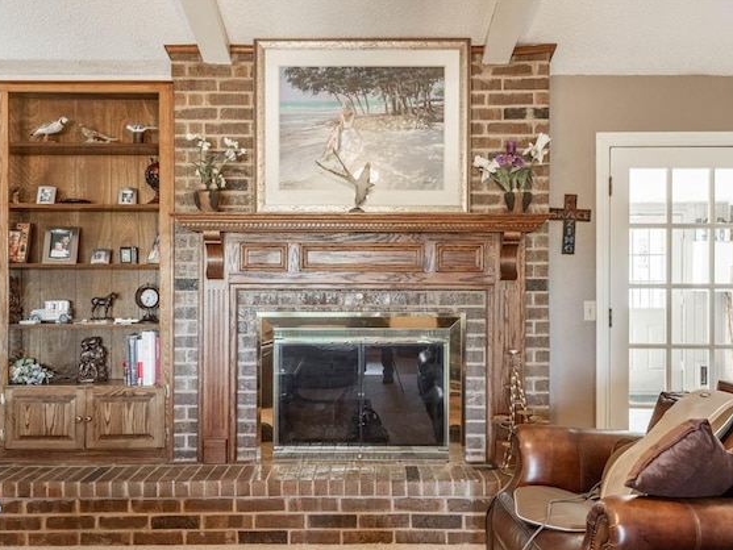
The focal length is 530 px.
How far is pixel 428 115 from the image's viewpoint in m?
2.79

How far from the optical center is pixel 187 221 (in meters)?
2.61

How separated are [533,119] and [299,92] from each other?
123 cm

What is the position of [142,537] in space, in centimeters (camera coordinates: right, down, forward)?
(-105, 124, 250)

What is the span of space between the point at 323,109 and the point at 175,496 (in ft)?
6.72

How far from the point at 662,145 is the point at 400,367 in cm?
185

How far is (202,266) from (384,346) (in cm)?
105

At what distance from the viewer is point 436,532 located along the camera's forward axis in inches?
99.1

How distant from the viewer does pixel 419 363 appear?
2.82 m

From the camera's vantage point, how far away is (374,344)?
2805mm

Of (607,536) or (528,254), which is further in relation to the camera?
(528,254)

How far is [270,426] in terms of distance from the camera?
280 centimetres

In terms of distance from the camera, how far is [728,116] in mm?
2893

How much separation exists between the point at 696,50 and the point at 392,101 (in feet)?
5.18

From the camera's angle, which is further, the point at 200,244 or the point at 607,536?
the point at 200,244

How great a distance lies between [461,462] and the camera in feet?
9.06

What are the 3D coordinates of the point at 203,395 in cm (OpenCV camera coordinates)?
(-85, 63, 277)

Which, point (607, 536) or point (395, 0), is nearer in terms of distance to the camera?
point (607, 536)

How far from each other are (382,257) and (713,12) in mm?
1953

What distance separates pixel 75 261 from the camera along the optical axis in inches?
117

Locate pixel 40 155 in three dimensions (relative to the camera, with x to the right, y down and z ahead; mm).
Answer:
(-1869, -682, 3043)
